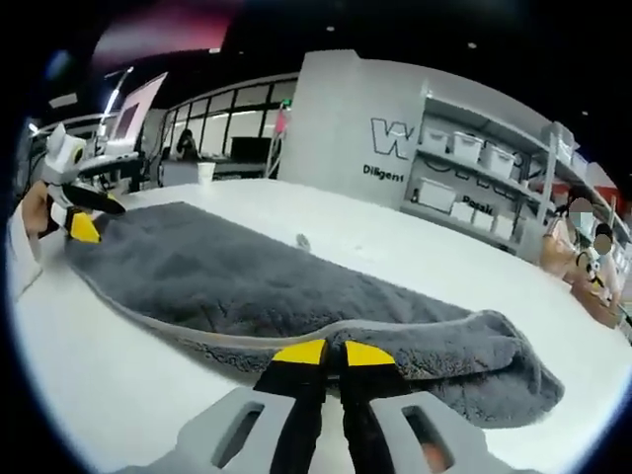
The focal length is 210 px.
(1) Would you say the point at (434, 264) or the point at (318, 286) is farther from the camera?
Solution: The point at (434, 264) is farther.
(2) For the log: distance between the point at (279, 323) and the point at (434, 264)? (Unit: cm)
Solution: They're about 32.4 centimeters apart.
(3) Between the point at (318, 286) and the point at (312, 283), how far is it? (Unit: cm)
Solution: Best guess: 0.8 centimeters.
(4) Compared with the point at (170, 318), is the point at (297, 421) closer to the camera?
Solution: yes
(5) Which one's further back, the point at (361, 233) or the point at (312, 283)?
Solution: I think the point at (361, 233).
